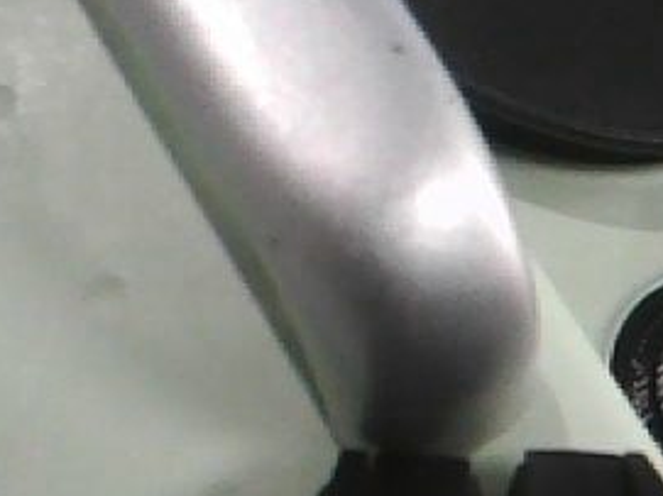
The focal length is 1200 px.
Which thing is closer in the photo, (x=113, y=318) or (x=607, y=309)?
(x=113, y=318)

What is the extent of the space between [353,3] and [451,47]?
0.14 metres

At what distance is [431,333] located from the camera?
0.10m

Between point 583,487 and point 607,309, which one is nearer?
point 583,487

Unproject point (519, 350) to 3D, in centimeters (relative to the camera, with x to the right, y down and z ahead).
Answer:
(1.6, 0.9, 10.1)

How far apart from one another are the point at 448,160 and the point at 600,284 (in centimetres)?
13.2

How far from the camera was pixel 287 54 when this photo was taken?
3.73 inches

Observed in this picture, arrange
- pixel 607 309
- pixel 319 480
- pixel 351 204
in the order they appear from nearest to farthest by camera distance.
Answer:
pixel 351 204 → pixel 319 480 → pixel 607 309

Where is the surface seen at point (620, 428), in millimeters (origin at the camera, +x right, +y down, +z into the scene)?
(30, 19, 123)

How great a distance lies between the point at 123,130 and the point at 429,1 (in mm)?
123

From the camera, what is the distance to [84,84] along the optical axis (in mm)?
134

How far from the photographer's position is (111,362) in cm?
12.6

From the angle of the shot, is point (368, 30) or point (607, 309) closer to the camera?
point (368, 30)

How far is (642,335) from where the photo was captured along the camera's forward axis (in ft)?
0.71

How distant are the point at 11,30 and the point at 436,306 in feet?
0.22

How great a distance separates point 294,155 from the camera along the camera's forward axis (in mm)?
93

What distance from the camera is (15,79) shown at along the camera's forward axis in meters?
0.14

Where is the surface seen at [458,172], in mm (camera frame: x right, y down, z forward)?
(10, -6, 95)

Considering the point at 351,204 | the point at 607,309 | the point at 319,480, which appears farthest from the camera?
the point at 607,309

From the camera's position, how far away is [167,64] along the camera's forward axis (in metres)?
0.10

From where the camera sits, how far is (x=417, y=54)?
0.10 m

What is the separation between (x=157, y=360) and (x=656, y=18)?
0.17 meters

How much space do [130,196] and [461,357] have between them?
48 millimetres
